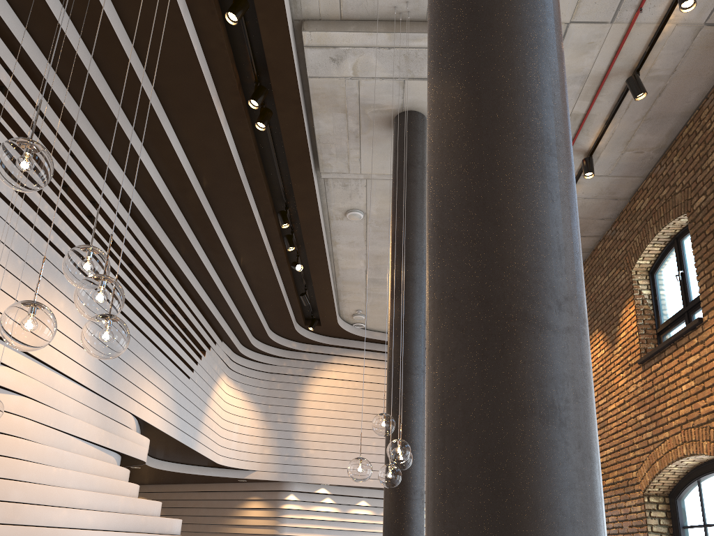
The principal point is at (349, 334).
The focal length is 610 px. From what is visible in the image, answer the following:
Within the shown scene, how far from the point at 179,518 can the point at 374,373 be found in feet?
19.2

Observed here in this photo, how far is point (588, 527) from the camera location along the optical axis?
118 centimetres

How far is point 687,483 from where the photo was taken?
7.38 metres

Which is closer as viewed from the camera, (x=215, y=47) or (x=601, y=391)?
(x=215, y=47)

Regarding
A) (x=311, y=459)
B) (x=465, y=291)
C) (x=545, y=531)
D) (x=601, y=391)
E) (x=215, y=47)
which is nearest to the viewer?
(x=545, y=531)

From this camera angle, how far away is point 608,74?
6.35 m

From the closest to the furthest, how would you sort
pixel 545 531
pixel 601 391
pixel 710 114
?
pixel 545 531, pixel 710 114, pixel 601 391

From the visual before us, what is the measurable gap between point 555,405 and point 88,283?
1.60 meters

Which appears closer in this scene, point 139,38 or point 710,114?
point 139,38

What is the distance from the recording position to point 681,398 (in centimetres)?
695

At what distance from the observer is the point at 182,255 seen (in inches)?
362

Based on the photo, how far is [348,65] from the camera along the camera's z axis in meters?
6.25

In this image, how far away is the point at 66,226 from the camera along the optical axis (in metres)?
6.03

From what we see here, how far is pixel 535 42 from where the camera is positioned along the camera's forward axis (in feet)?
5.08

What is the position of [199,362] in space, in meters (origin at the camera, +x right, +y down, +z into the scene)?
(-2.62, 0.49, 10.70)

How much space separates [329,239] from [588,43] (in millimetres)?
4990

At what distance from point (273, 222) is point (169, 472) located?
20.2ft

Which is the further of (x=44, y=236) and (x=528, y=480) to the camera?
(x=44, y=236)

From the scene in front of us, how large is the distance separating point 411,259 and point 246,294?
17.5ft

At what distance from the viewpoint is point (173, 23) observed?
18.2 feet

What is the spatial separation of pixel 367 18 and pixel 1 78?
3258 millimetres

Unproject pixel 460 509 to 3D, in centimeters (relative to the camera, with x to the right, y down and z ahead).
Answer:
(22, 35, 122)

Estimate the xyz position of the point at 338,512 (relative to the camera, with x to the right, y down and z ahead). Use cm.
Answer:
(-26, 402, 1389)
